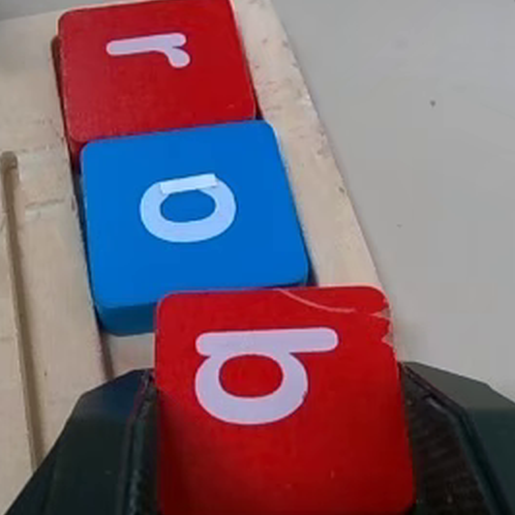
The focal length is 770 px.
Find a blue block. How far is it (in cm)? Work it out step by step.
Pixel: (217, 227)
Endpoints: (88, 244), (291, 194)
Span in pixels = sqrt((291 - 88)^2 + (244 - 194)^2) = 209 px
Actual span ≈ 3.0 cm
Depth = focal length * actual span / span in pixels = 770 * 3.0 / 209 = 11.1 cm
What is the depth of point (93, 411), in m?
0.083
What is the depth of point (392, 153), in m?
0.130
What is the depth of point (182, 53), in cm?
12.4
